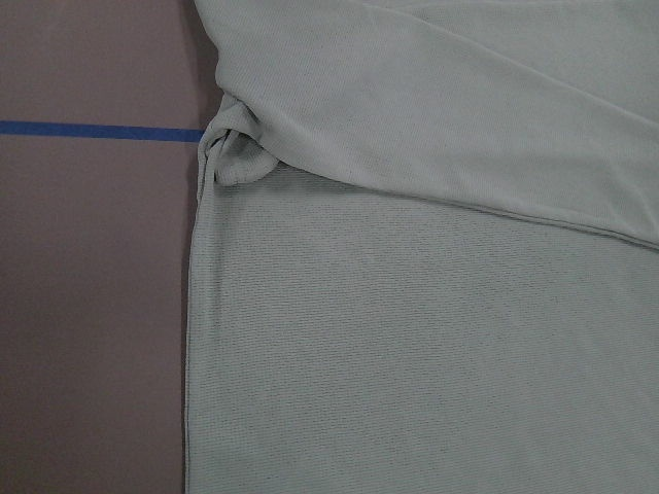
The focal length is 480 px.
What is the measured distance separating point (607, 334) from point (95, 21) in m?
0.468

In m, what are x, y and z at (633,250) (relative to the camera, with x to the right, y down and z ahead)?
(0.263, 0.001, 0.413)

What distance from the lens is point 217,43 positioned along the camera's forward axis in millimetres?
373

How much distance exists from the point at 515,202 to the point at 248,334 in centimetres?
24.2

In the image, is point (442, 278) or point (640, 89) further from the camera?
point (640, 89)

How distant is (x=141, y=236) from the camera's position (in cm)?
32.8

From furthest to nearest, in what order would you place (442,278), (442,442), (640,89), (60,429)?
(640,89), (442,278), (442,442), (60,429)

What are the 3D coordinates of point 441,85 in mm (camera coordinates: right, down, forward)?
(95, -140, 409)

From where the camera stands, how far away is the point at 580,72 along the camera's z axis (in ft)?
1.468

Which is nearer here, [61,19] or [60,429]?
[60,429]

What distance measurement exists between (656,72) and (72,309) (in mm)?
556

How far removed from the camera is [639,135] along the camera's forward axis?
44.3 centimetres

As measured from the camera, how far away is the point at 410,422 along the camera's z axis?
13.34 inches

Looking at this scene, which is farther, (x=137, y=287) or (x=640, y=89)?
(x=640, y=89)

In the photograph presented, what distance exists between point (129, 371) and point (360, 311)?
0.160 meters

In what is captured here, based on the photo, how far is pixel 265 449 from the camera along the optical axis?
0.314 metres

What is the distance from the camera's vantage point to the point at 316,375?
33.2 centimetres

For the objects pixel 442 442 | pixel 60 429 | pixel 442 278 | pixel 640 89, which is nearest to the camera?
pixel 60 429

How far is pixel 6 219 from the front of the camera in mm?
311

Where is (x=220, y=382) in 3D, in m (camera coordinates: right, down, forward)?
(-0.072, 0.088, 0.316)

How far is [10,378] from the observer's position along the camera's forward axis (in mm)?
292

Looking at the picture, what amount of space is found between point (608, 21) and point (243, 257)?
43.3cm

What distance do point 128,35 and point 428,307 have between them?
0.305 metres
